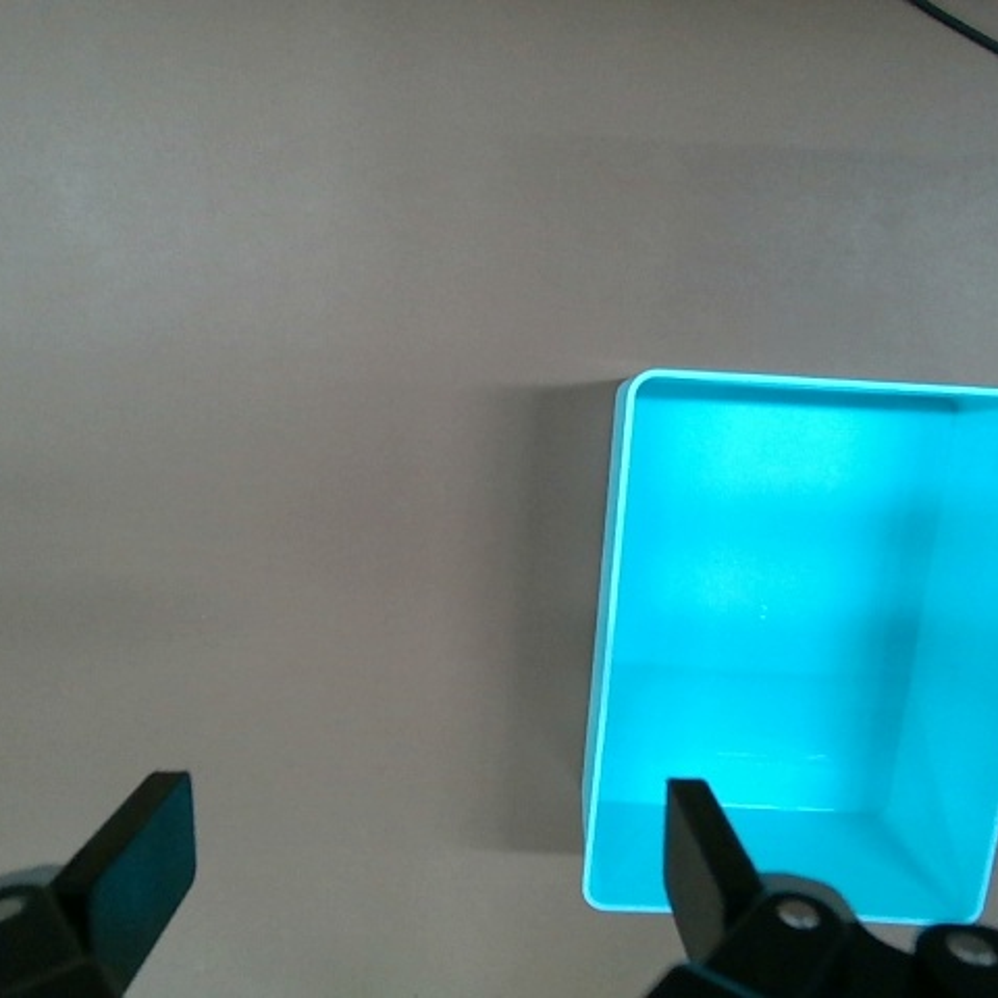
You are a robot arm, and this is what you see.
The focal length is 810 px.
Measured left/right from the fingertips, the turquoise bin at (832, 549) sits 232 mm right.
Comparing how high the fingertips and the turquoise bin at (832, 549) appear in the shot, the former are lower.
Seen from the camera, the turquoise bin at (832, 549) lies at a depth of 509 mm.
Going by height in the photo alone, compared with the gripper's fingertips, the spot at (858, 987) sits lower.
